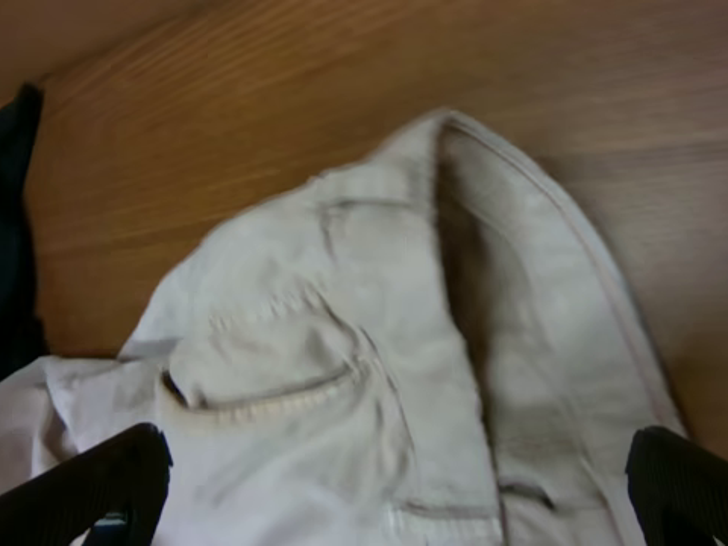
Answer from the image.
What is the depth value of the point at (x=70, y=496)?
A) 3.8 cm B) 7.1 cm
B)
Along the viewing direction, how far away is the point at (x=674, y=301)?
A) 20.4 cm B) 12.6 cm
A)
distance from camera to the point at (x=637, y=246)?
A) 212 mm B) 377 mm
A)
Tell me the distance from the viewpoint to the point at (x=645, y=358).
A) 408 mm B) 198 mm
B)
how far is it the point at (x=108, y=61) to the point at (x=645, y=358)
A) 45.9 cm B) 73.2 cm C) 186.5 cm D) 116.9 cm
A)
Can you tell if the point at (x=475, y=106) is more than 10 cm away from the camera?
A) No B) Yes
B)
